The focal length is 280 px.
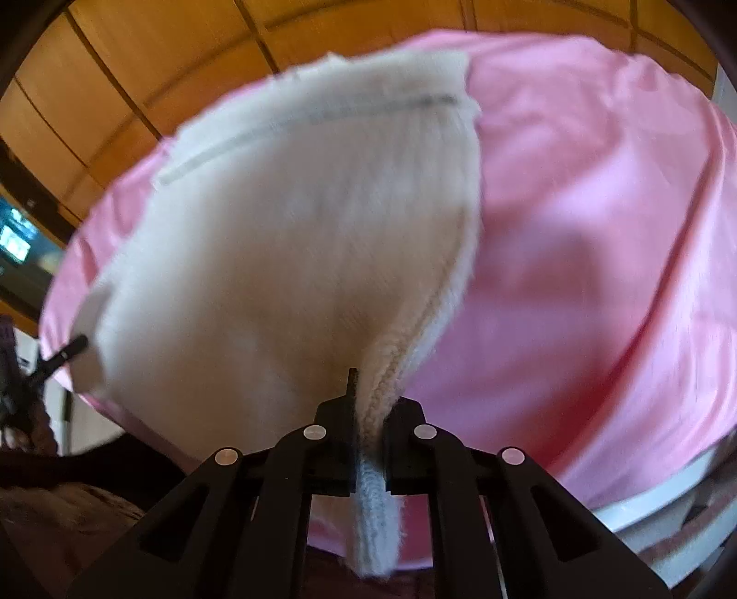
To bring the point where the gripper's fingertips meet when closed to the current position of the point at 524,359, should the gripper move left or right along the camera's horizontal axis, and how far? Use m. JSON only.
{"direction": "right", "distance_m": 0.084}

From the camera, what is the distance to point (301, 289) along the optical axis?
0.600 feet

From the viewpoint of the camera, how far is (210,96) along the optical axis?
43.6 centimetres

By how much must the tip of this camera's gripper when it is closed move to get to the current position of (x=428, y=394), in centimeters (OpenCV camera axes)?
(3.0, 1.1, 1.5)

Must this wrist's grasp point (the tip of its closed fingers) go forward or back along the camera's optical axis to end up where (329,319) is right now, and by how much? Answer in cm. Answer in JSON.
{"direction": "forward", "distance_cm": 4.0}

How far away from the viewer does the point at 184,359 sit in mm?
192

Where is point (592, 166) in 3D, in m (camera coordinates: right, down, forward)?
(0.190, -0.119, 0.164)

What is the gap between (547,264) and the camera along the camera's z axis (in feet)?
0.497

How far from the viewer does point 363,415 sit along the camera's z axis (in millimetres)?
95

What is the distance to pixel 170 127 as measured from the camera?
1.598 feet

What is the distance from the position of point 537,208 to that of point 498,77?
20.8cm

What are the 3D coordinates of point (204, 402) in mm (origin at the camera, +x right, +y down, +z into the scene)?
(-121, 71, 174)

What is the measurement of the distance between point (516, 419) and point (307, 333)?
0.428 feet

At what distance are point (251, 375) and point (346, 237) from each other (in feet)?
0.370

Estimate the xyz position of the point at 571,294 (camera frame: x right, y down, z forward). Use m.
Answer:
(0.123, -0.007, 0.141)

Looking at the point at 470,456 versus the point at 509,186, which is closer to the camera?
the point at 470,456

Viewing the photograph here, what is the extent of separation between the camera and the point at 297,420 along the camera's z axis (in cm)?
15.5

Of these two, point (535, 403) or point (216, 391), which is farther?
point (216, 391)

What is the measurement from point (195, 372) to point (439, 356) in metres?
0.176

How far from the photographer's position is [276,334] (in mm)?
177

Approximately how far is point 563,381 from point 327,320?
0.471 feet

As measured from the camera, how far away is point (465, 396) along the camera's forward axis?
0.138 meters

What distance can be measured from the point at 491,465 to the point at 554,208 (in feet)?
0.584

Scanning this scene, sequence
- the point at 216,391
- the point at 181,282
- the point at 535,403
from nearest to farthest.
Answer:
the point at 535,403
the point at 216,391
the point at 181,282

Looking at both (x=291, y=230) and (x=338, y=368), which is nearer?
(x=338, y=368)

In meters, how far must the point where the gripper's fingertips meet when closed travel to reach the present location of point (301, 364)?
0.055

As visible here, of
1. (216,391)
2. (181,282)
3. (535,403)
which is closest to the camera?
(535,403)
